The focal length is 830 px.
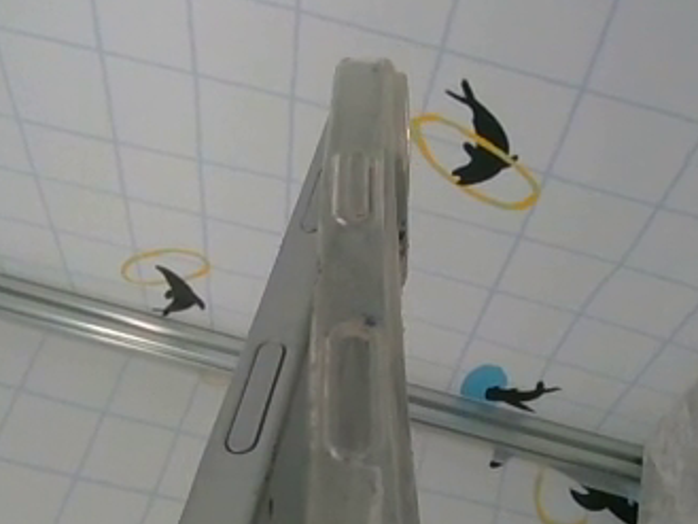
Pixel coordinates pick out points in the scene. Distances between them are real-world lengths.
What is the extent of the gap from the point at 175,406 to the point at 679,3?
1.931 ft

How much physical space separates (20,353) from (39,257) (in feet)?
0.343

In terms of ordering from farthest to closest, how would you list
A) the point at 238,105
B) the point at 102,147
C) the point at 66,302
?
the point at 66,302, the point at 102,147, the point at 238,105

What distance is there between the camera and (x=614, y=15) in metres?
0.481

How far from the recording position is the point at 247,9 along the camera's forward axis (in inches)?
21.40

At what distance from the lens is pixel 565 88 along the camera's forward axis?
0.527m

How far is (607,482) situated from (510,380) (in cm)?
15.6

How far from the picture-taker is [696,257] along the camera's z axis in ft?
1.994

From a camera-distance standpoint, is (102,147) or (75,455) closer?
(102,147)

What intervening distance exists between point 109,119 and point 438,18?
279 mm

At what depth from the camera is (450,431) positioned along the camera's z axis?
2.738 feet

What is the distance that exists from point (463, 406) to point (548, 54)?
421 mm

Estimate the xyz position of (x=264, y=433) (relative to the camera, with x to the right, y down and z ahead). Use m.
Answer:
(-0.010, 0.020, 0.094)

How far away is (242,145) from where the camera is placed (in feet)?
2.094

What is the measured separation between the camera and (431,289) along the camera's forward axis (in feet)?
2.355

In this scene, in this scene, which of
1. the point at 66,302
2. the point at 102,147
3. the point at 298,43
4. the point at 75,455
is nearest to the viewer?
the point at 298,43

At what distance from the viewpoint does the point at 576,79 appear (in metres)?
0.520

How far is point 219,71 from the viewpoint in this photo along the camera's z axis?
1.932 ft

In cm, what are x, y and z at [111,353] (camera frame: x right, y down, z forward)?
(-24.8, 9.6, 86.4)

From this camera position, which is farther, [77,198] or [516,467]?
[516,467]

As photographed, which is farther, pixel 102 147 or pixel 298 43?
pixel 102 147

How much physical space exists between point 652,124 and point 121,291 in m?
0.535

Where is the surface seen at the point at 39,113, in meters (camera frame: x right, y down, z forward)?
(-0.243, -0.115, 0.669)
